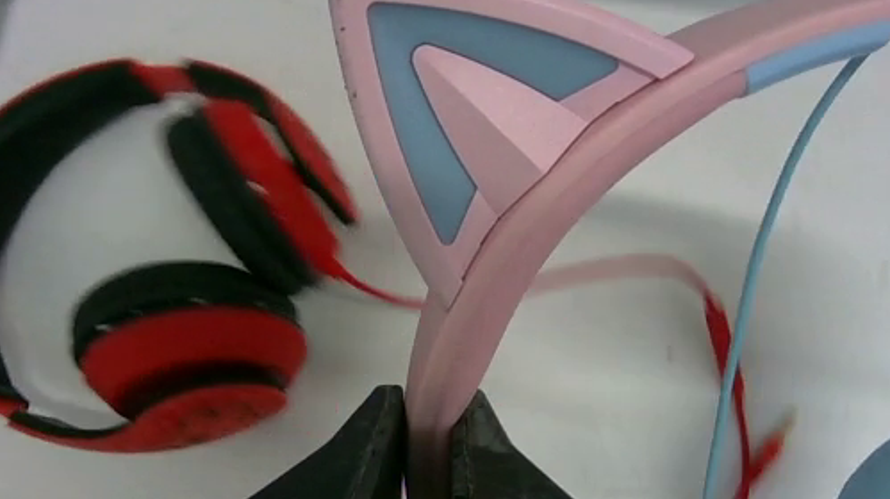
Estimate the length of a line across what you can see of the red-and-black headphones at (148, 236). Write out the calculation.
Real span ≈ 17.1 cm
Opposite edges: (17, 429), (253, 83)
Span in the image = sqrt((253 - 17)^2 + (429 - 83)^2) = 419 px
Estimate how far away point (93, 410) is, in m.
0.335
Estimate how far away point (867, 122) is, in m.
0.307
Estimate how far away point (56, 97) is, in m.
0.327
